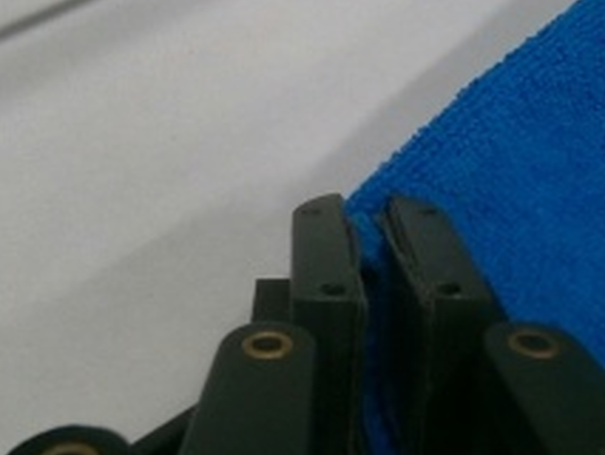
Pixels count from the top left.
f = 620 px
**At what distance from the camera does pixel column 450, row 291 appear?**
7.5 centimetres

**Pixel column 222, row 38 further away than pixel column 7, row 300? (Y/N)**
Y

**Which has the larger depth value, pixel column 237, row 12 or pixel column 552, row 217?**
Pixel column 237, row 12

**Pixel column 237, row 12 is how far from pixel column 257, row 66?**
1.6 centimetres

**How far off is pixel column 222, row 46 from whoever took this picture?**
13.6 centimetres

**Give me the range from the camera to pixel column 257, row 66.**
13.5 centimetres

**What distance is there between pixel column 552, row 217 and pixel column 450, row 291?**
3.9 centimetres

